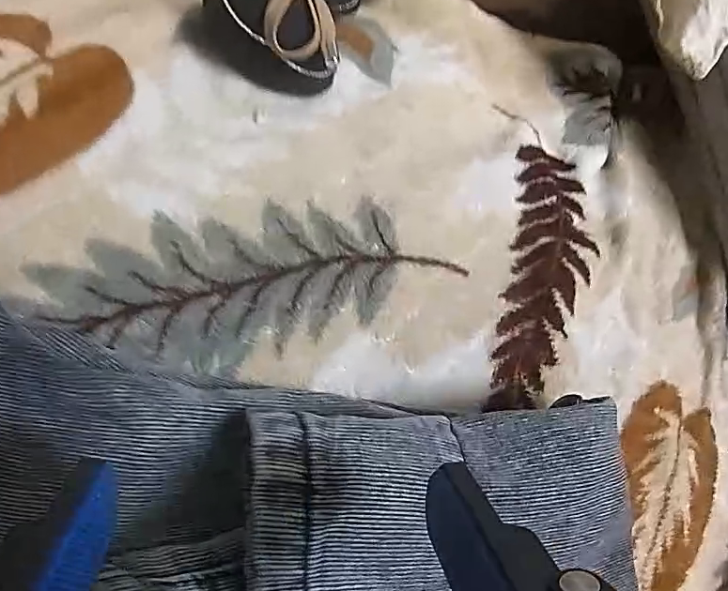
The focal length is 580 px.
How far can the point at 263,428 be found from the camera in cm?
13.9

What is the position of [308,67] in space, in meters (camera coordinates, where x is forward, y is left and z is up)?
(0.237, 0.021, 0.099)

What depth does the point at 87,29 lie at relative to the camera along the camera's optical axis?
0.212 m

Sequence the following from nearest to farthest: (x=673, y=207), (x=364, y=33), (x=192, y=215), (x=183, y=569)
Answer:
1. (x=183, y=569)
2. (x=192, y=215)
3. (x=364, y=33)
4. (x=673, y=207)

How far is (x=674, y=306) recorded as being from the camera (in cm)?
33.6

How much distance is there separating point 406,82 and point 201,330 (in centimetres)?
18.3

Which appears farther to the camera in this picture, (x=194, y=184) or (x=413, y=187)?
(x=413, y=187)

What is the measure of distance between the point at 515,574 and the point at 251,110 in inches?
8.37

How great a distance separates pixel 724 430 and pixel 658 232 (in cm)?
13.9

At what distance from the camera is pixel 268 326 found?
19.9 cm

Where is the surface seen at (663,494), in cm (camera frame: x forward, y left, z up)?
(27.1, -16.7, -10.4)

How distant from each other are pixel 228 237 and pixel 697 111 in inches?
13.28

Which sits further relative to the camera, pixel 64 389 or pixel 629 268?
pixel 629 268

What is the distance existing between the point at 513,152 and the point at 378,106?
84mm

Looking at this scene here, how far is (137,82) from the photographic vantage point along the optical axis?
0.705 ft

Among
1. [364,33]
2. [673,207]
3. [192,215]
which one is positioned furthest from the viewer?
[673,207]

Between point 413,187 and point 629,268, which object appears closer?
point 413,187

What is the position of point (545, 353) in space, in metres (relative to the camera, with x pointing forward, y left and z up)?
(0.260, -0.085, -0.026)

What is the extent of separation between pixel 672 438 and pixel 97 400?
0.295 meters

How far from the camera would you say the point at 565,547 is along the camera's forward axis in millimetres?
161

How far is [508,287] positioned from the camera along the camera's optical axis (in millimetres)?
264

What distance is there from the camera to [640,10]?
414 mm

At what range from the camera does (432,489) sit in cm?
11.1
